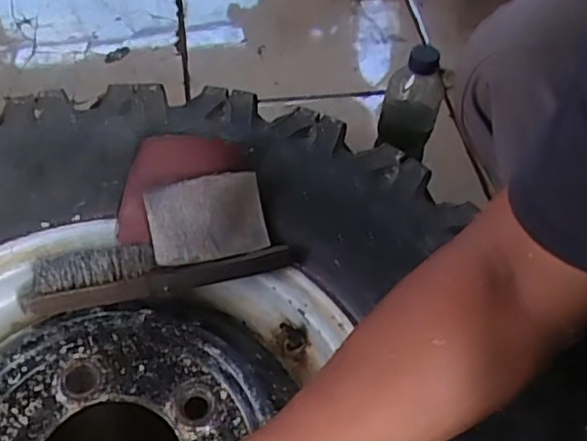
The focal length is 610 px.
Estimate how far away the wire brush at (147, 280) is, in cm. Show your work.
Edge pixels: (20, 306), (295, 257)
Real size parallel to the image plane ~ 24.4 cm
Size in pixels = sqrt((295 - 20)**2 + (306 - 257)**2) = 279 px
Distance = focal length * real size / size in pixels = 610 * 24.4 / 279 = 53.3 cm
